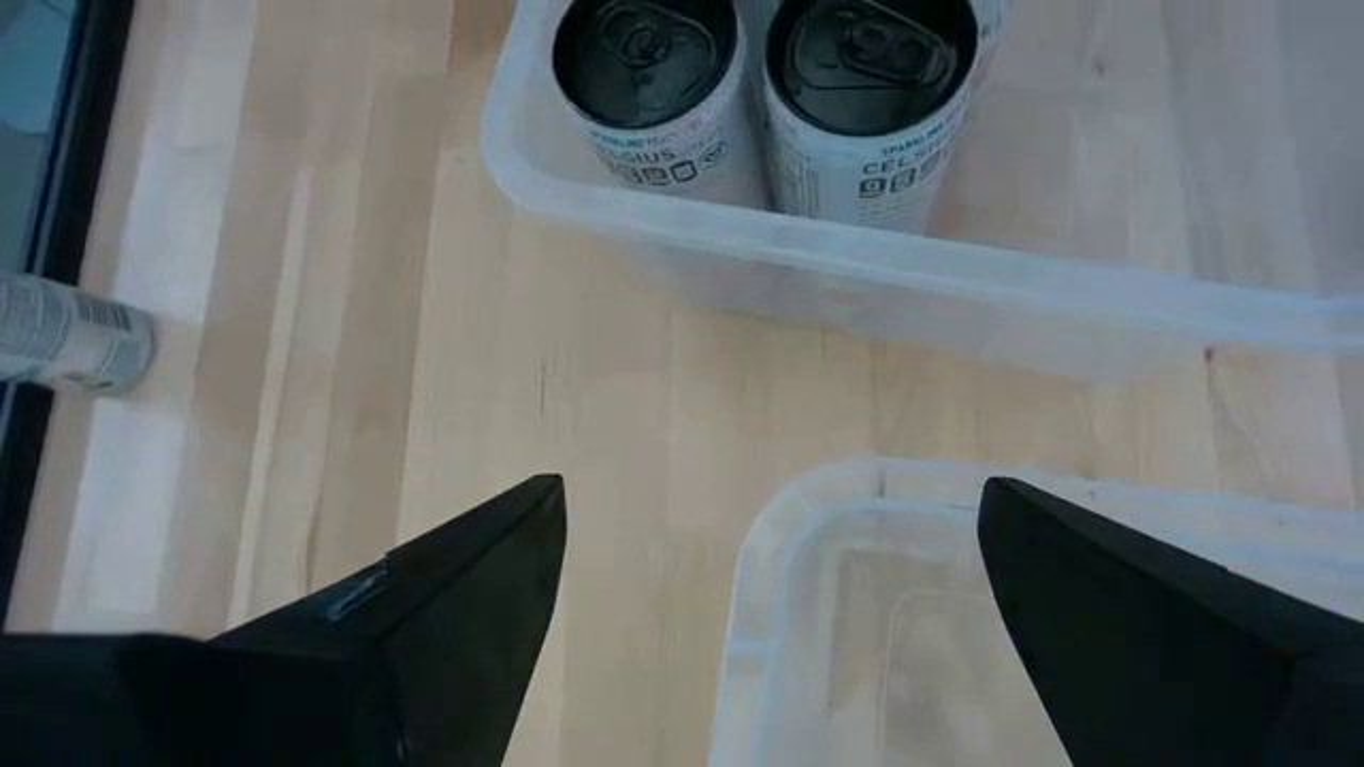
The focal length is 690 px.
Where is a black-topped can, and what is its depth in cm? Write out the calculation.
Pixel: (646, 52)
Opposite edges: (570, 103), (747, 103)
Size in the image = 747 − 570 = 177 px
Real size ≈ 5.1 cm
Depth = focal length × real size ÷ size in the image = 690 × 5.1 ÷ 177 = 19.9 cm
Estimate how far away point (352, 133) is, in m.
0.409
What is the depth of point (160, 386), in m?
0.398
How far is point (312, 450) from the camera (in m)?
0.371
